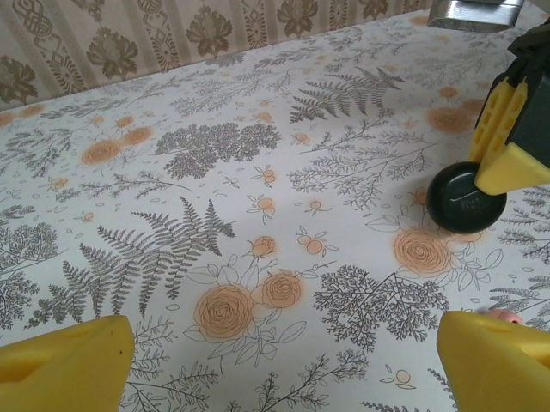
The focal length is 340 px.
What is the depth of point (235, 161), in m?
0.327
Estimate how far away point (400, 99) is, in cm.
37.5
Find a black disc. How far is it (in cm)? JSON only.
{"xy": [463, 199], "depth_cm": 22.0}
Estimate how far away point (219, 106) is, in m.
0.398
